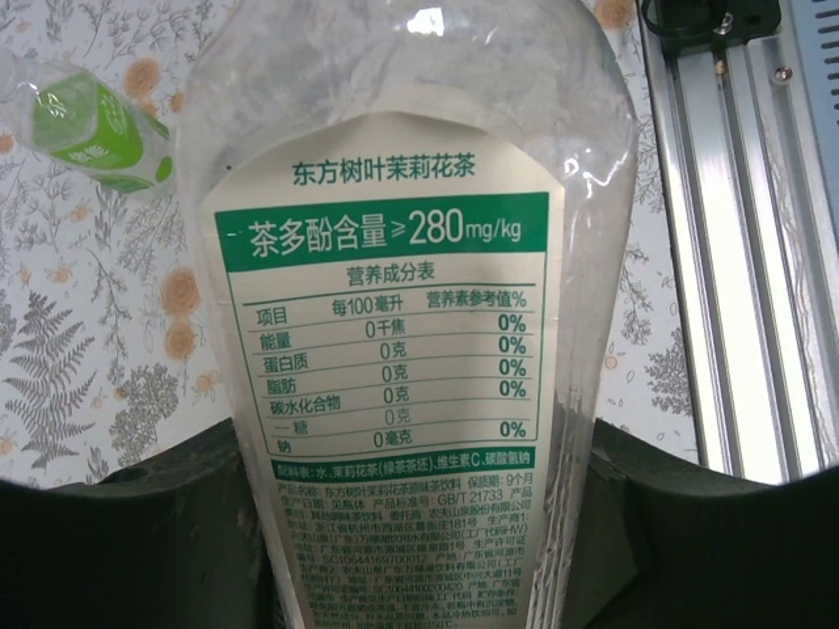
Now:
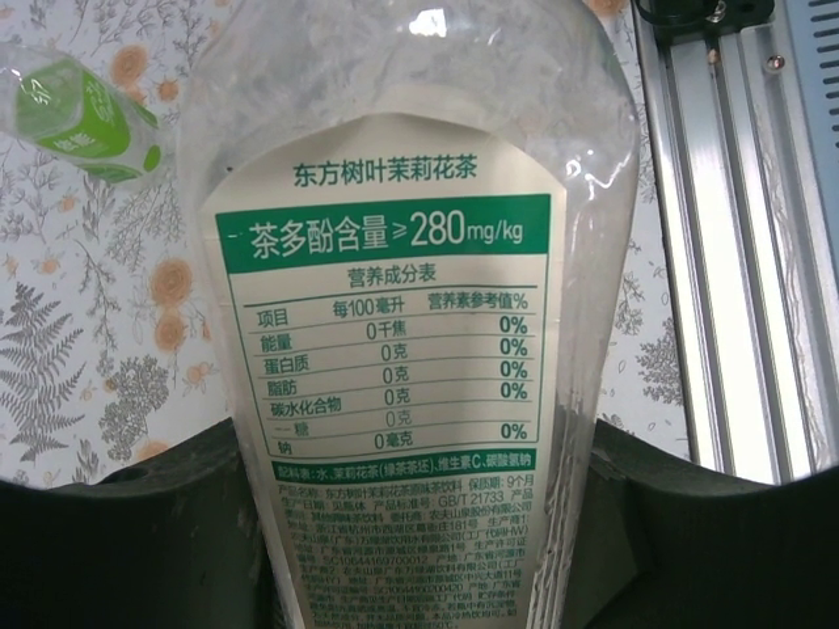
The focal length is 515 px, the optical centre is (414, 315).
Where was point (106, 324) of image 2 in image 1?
[117, 332]
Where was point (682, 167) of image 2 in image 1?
[690, 177]
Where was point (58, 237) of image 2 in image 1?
[70, 247]
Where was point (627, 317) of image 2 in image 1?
[635, 327]
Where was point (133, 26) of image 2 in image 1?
[146, 40]
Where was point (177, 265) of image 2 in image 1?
[187, 274]
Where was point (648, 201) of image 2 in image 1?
[656, 211]
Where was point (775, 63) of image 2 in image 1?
[782, 74]
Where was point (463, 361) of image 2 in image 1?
moved
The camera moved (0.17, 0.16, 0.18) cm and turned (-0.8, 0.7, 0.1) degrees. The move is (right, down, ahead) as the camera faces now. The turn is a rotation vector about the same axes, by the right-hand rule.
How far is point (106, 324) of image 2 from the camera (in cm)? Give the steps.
Match in image 1: (117, 332)
Lens distortion: small
Corrected for the turn = (117, 332) rotated by (0.8, -0.7, -0.1) degrees = (109, 325)
Shift in x = 109 - 106 = 3 px, too small to triangulate
Depth by eye ≈ 42.6 cm
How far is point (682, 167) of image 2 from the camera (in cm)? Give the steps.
Match in image 1: (690, 177)
Lens distortion: small
Corrected for the turn = (690, 177) rotated by (0.8, -0.7, -0.1) degrees = (683, 170)
Shift in y = 170 - 167 = 3 px, too small to triangulate
Depth by eye ≈ 33.6 cm
